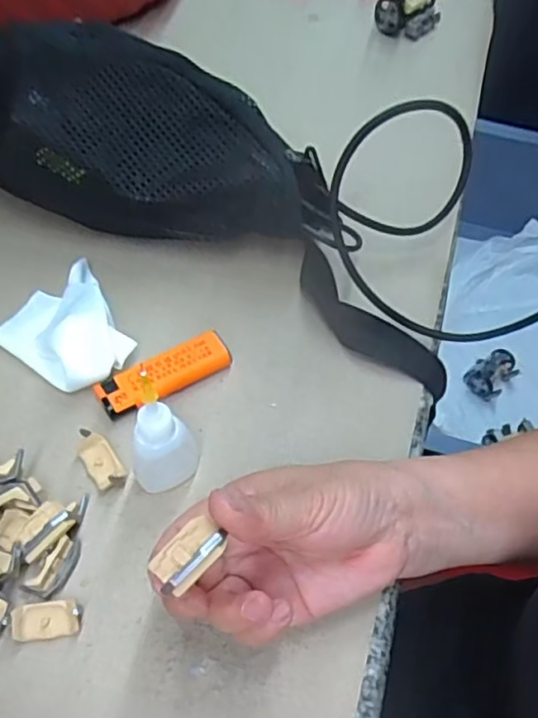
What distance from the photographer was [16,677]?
0.276 meters

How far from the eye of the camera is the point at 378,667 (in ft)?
0.946

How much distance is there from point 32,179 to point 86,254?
54 millimetres

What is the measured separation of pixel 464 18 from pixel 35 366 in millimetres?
480

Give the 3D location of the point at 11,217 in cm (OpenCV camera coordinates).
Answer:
(-17.6, -9.1, 44.1)

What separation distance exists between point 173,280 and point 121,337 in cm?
7.0

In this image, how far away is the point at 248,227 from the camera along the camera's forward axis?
0.411 m

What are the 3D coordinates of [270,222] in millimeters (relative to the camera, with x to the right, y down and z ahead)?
(0, -78, 407)

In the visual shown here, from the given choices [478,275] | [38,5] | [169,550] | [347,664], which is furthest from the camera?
[478,275]

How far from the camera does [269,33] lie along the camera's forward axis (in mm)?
613

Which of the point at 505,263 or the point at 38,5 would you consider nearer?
the point at 38,5

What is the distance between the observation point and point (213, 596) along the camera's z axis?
0.263 m

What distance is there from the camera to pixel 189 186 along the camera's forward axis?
0.395m

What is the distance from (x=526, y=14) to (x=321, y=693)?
0.801 meters

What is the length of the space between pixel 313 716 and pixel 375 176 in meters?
0.352

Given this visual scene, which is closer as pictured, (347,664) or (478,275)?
(347,664)

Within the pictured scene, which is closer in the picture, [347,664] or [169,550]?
[169,550]

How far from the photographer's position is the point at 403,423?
37.1 cm

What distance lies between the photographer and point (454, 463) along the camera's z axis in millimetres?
319

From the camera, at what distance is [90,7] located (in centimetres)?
54.7

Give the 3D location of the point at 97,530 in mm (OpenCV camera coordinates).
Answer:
(-92, 93, 319)

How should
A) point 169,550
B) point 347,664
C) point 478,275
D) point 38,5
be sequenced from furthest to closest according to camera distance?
point 478,275, point 38,5, point 347,664, point 169,550
